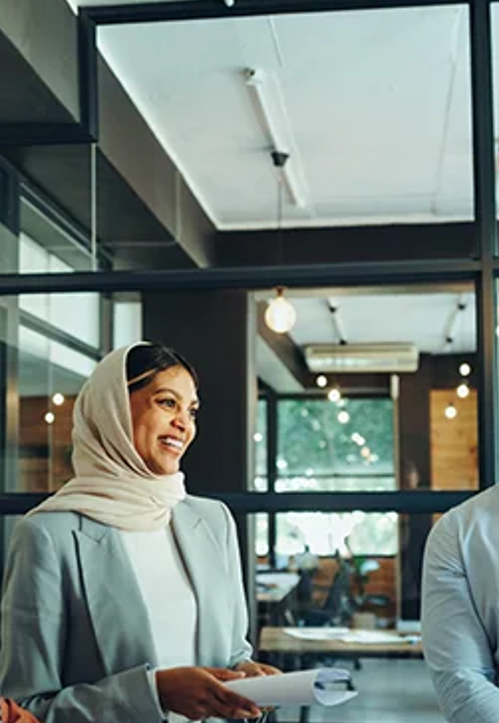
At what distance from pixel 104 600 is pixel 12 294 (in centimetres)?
196

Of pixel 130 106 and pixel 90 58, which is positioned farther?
pixel 130 106

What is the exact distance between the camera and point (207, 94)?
15.2 feet

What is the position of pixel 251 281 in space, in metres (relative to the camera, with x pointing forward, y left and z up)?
(3.43, -0.01, 0.24)

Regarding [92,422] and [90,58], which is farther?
[90,58]

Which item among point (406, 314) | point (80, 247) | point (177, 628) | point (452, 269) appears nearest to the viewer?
point (177, 628)

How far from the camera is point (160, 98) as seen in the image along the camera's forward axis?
466 cm

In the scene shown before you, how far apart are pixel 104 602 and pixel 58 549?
0.12 meters

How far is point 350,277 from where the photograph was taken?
11.5 ft

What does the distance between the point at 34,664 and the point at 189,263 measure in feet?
14.1

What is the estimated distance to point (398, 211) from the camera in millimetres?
6464

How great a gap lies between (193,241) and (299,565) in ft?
6.11

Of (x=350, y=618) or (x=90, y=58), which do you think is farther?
(x=350, y=618)

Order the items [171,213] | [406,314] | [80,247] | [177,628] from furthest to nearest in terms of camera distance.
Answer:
[406,314] → [171,213] → [80,247] → [177,628]

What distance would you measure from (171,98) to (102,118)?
55cm

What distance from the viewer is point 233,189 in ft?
20.0

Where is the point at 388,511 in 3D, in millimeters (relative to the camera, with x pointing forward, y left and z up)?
(3342, -412, -445)

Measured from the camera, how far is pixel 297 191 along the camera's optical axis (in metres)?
6.11

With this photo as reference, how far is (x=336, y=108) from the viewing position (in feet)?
15.7

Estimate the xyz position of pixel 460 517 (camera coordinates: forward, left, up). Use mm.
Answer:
(2053, -382, -284)

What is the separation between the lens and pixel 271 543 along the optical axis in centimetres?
632

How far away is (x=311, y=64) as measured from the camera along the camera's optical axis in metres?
4.31

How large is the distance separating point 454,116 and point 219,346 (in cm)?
234
